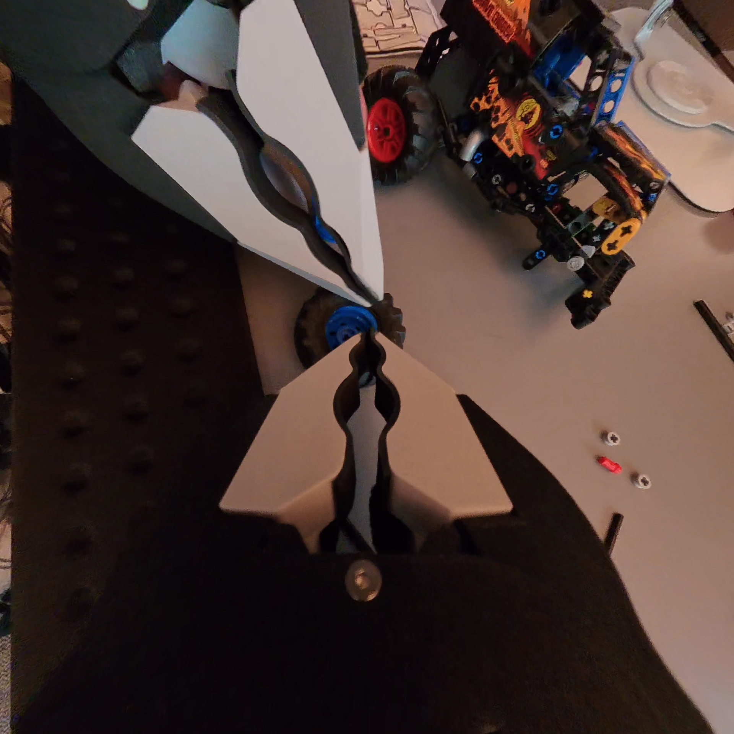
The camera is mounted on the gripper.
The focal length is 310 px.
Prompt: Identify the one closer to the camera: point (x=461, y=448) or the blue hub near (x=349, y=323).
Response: point (x=461, y=448)

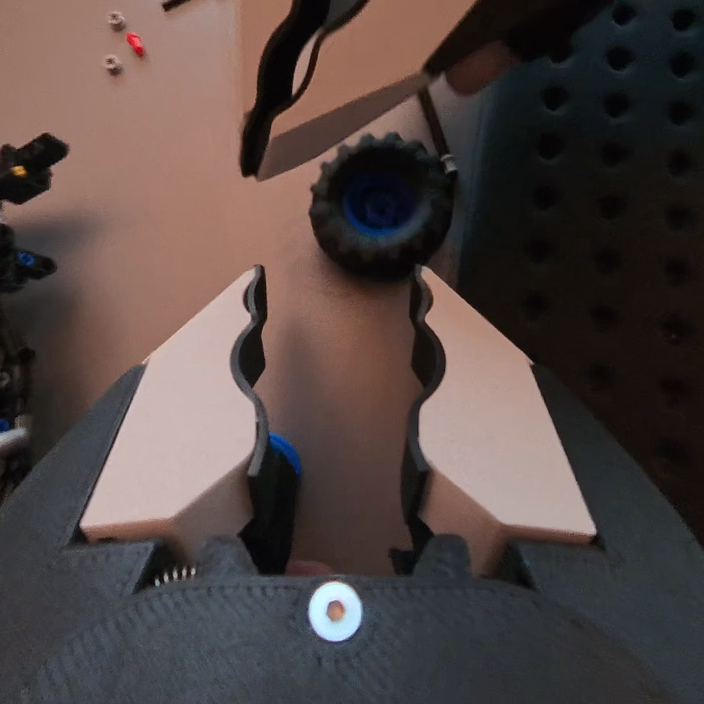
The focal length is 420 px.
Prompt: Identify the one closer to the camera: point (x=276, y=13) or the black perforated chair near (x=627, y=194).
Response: point (x=276, y=13)

